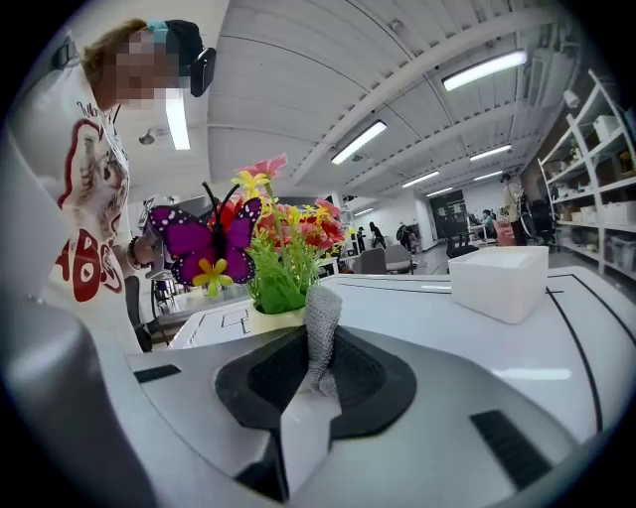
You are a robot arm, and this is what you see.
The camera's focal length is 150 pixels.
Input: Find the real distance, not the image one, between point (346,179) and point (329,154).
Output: 1.49 meters
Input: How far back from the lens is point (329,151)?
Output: 2.77 meters
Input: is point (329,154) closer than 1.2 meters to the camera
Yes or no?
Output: No
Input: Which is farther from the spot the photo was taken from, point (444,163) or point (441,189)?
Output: Point (441,189)
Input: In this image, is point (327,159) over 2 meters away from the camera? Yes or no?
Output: Yes
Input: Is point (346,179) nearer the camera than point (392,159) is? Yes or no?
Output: No
